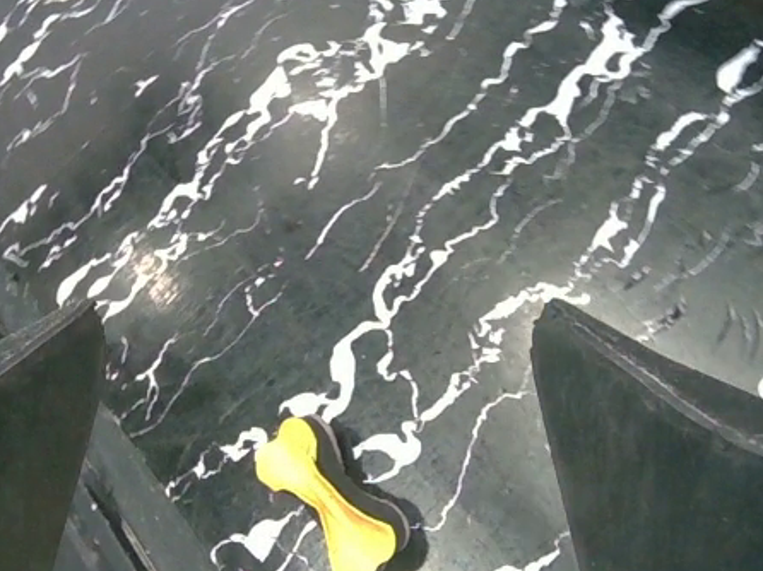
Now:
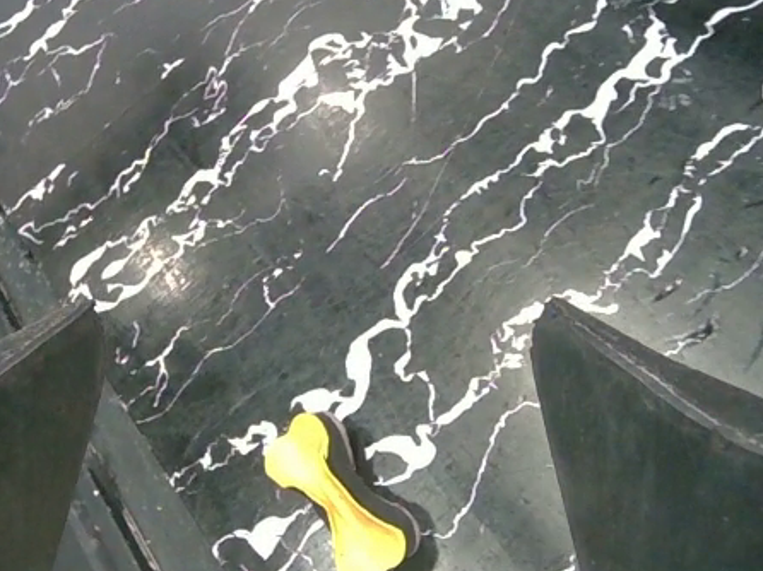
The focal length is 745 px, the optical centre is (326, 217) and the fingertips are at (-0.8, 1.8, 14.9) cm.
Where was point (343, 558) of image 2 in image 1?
[336, 555]
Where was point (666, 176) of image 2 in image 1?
[629, 168]
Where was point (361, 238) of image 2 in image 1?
[339, 243]
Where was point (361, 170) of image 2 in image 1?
[336, 176]
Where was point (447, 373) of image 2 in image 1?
[428, 370]
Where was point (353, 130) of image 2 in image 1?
[326, 138]
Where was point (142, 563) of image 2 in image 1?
out of view
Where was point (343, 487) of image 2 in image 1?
[333, 487]
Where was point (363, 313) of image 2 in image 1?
[344, 316]
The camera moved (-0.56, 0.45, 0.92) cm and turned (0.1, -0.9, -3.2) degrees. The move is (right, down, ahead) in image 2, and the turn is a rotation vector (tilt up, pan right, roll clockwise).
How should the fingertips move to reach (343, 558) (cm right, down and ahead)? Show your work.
In image 1: (336, 555)
Lens distortion: small
Corrected for the turn = (336, 555) rotated by (-0.1, 0.9, 3.2) degrees = (329, 557)
Disparity in x = 329 − 343 = -14 px
Pixels from centre = 329 − 326 = 3 px
Depth = (focal length × move right − pixels from centre × move ahead) / disparity = (745 × (-0.56) − 3 × 0.92) / (-14) = (-417.2 − 2.76) / (-14) = -419.96 / (-14) = 30.0 cm
Right of the camera = (x − centre x) × depth / focal length = (343 − 326) × 30.0 / 745 = 0.7 cm
Down from the camera = (y − centre y) × depth / focal length = (558 − 217) × 30.0 / 745 = 13.7 cm
From the fingertips = (right, down, depth) − fingertips = (0.7, 13.7, 30.0) − (-0.8, 1.8, 14.9) = (1.5, 11.9, 15.1) cm
Between the fingers? no
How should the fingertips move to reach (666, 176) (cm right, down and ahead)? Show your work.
In image 1: (629, 168)
Lens distortion: small
Corrected for the turn = (629, 168) rotated by (-0.1, 0.9, 3.2) degrees = (645, 186)
Disparity in x = 645 − 666 = -21 px
Pixels from centre = 645 − 326 = 319 px
Depth = (focal length × move right − pixels from centre × move ahead) / disparity = (745 × (-0.56) − 319 × 0.92) / (-21) = (-417.2 − 293.48) / (-21) = -710.68 / (-21) = 33.8 cm
Right of the camera = (x − centre x) × depth / focal length = (666 − 326) × 33.8 / 745 = 15.4 cm
Down from the camera = (y − centre y) × depth / focal length = (176 − 217) × 33.8 / 745 = -1.9 cm
From the fingertips = (right, down, depth) − fingertips = (15.4, -1.9, 33.8) − (-0.8, 1.8, 14.9) = (16.2, -3.7, 18.9) cm
Between the fingers? no
